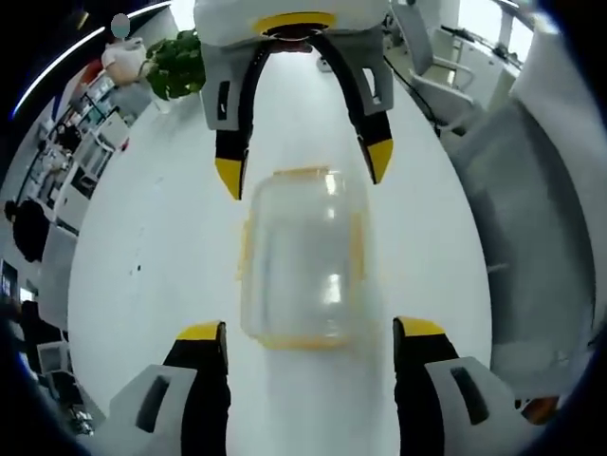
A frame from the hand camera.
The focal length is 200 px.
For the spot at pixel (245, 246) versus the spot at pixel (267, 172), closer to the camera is the spot at pixel (245, 246).
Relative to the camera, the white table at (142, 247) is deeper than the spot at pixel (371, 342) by 0.097 m.
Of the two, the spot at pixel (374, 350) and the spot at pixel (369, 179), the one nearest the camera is the spot at pixel (374, 350).
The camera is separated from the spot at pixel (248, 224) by 0.280 m.
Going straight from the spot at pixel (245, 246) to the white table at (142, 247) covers 0.239 m.
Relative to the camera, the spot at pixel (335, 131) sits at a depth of 0.336 m.
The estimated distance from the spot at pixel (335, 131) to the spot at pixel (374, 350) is 0.349 m.
